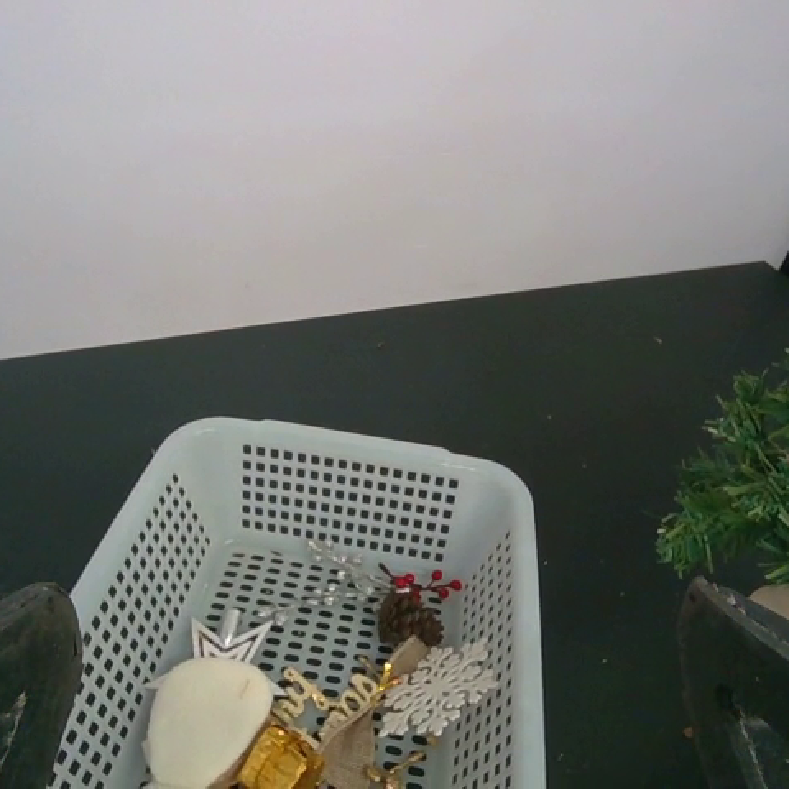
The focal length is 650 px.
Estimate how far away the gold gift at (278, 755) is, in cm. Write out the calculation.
Physical size ≈ 4.1 cm
Endpoints: (247, 755), (318, 755)
Apparent size = 318 - 247 = 71 px
Depth = focal length * physical size / apparent size = 650 * 4.1 / 71 = 37.5 cm
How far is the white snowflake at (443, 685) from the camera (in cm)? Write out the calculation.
Physical size ≈ 8.2 cm
Endpoints: (382, 737), (487, 650)
Apparent size = sqrt((487 - 382)^2 + (737 - 650)^2) = 136 px
Depth = focal length * physical size / apparent size = 650 * 8.2 / 136 = 39.2 cm
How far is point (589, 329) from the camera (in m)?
0.797
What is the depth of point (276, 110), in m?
0.610
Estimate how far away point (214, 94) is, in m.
0.583
